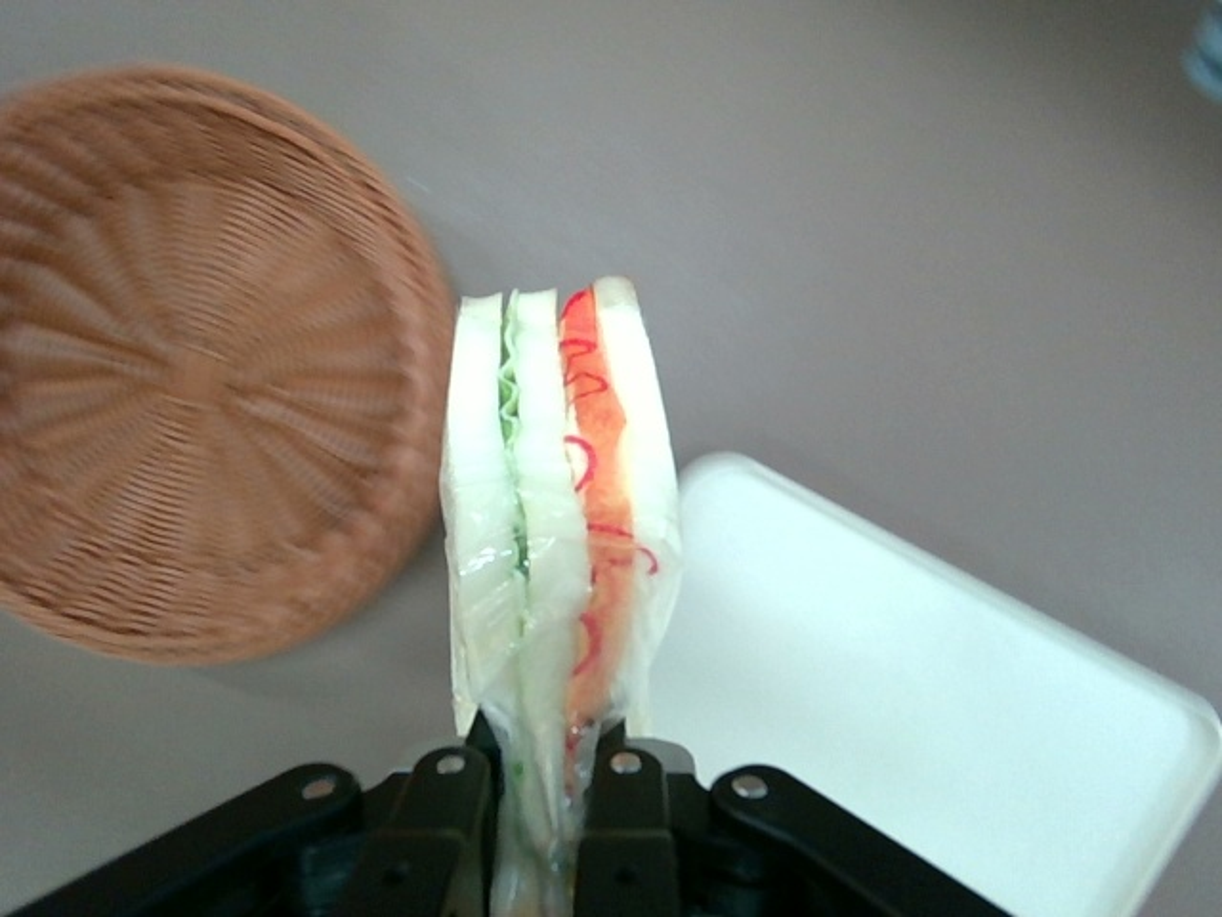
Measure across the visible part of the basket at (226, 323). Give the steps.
Actual size ≈ 28.4 cm
Edge pixels: (226, 79), (226, 660)
Apparent size = 660 - 79 = 581 px
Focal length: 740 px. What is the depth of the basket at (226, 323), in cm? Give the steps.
Distance = focal length × actual size / apparent size = 740 × 28.4 / 581 = 36.2 cm
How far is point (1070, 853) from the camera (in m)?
0.461
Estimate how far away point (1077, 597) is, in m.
0.448
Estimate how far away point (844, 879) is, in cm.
9.0
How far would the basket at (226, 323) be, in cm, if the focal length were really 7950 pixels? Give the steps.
Distance = focal length × actual size / apparent size = 7950 × 28.4 / 581 = 388.6 cm
